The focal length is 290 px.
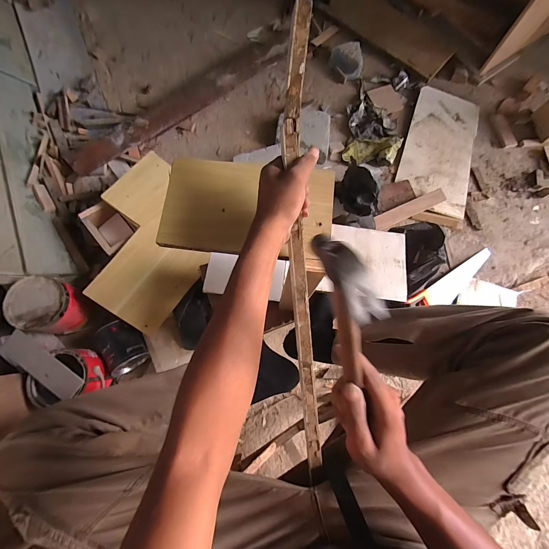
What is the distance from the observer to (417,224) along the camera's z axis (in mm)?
891

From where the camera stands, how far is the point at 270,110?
3.866ft

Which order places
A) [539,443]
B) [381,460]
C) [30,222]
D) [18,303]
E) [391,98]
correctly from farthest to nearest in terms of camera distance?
[391,98] → [30,222] → [18,303] → [539,443] → [381,460]

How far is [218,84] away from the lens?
3.863ft

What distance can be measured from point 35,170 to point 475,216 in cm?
158.0

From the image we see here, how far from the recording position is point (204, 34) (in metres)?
1.31

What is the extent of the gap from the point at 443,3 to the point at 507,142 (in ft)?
2.32

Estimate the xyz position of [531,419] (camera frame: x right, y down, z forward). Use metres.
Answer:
(0.334, 0.188, 0.372)

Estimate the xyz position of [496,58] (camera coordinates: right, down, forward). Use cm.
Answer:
(90.8, -88.7, 117.5)

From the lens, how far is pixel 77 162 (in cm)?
101.0

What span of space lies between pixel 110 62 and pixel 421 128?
1336 mm

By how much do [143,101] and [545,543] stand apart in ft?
6.58

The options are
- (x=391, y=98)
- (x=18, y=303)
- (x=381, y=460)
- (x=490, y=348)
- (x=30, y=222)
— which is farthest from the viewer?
(x=391, y=98)

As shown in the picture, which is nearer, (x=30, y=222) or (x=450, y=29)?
(x=30, y=222)

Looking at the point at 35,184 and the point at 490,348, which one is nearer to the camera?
the point at 490,348

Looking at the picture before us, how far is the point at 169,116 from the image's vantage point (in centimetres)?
111.6

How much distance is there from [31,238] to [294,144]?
962mm

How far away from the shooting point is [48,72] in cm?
121.1

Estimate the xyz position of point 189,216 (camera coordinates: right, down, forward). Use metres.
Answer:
(-0.126, -0.085, 0.424)

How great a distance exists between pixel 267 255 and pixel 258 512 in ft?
1.15

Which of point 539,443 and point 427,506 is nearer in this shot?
point 427,506

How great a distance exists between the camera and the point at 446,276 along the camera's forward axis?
1.04 meters

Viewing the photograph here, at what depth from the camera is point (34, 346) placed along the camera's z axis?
2.501 ft
